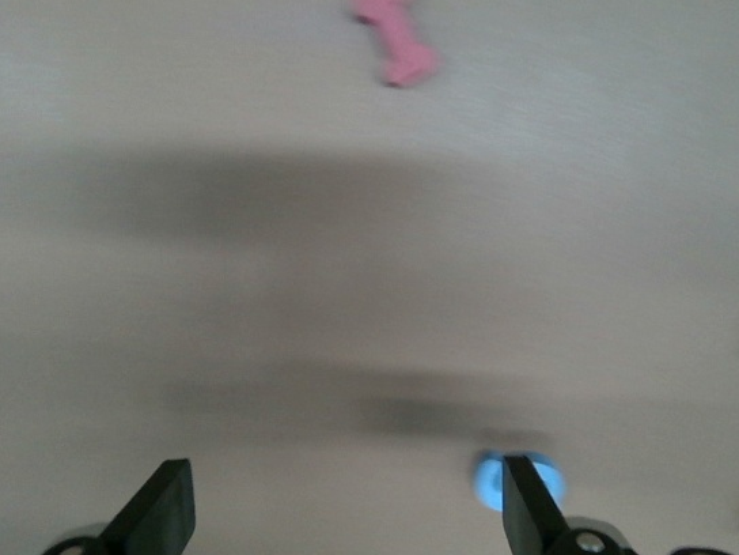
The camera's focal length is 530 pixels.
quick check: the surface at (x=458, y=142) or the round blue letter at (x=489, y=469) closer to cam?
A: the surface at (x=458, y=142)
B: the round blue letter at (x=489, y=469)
A: the surface at (x=458, y=142)
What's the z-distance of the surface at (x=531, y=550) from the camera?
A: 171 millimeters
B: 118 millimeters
B: 118 millimeters
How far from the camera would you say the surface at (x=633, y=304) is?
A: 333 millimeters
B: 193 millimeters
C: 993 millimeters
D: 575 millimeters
B: 193 millimeters
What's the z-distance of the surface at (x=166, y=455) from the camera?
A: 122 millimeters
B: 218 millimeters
B: 218 millimeters
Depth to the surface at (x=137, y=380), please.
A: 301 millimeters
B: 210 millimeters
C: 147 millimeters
B: 210 millimeters
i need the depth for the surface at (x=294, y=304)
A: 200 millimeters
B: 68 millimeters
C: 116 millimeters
A: 200 millimeters
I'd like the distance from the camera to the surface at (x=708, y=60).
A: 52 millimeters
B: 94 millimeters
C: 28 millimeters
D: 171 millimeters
D: 171 millimeters
